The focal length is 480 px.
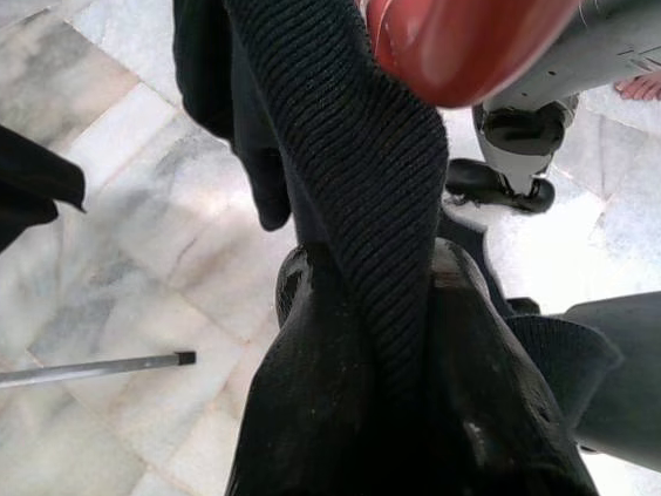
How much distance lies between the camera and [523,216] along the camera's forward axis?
77.7cm

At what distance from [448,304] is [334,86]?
0.113 ft

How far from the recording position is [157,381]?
0.874 meters

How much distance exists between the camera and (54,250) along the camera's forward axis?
94.0 cm

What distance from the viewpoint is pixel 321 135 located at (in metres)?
0.067

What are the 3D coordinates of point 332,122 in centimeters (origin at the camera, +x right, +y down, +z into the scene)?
(0.0, -1.7, 6.6)

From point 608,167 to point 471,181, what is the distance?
0.770ft

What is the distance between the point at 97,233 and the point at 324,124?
3.192ft

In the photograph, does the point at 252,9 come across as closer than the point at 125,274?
Yes

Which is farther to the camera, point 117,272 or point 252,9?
point 117,272

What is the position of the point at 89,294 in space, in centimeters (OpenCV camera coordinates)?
(-46.1, 9.1, 91.7)

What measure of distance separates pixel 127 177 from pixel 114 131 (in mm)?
101

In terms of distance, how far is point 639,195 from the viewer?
75.3cm

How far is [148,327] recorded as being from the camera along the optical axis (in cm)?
88.9

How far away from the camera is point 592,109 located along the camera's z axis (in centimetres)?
78.8

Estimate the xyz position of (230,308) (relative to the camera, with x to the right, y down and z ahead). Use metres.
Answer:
(-0.182, 0.112, 0.864)

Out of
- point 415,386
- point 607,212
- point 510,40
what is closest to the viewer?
point 415,386

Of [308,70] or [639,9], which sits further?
[639,9]

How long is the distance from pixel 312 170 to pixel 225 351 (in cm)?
83.5

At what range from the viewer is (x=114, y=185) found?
0.933 meters

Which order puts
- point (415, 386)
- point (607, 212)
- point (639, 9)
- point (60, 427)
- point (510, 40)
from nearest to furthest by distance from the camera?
point (415, 386) < point (510, 40) < point (639, 9) < point (607, 212) < point (60, 427)

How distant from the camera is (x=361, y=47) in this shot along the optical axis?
0.232 feet

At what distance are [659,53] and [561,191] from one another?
1.800 ft
